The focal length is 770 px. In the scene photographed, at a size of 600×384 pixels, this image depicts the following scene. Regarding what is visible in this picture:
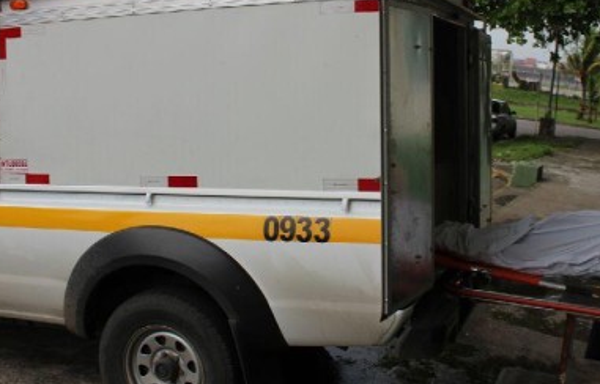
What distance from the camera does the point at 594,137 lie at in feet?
94.1

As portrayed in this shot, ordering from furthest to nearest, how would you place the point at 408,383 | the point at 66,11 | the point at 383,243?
the point at 408,383, the point at 66,11, the point at 383,243

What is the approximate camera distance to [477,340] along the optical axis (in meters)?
5.67

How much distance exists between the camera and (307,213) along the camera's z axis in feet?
11.8

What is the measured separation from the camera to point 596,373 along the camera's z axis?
3.91 meters

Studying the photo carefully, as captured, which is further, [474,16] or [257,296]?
[474,16]

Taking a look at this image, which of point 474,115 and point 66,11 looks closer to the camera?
point 66,11

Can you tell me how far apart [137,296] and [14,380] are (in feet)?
4.26

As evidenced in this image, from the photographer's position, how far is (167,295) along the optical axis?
12.9ft

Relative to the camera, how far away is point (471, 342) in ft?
18.5

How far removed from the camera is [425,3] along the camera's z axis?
4.01m

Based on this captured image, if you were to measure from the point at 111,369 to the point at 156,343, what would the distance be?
289 mm

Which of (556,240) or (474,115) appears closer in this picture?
(556,240)

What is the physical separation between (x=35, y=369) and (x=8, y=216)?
117cm

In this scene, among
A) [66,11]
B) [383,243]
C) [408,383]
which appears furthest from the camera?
[408,383]

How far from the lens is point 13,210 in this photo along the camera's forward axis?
168 inches

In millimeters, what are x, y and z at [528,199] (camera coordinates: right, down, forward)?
(3633, 112, 12163)

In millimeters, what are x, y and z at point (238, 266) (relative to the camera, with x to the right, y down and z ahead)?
(-295, 359, 3737)

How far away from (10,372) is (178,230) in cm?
182

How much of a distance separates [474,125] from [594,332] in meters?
1.47

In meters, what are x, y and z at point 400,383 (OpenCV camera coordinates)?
(0.64, 1.20, 4.88)

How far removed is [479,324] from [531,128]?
95.4 feet

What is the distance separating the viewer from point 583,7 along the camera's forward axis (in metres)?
18.7
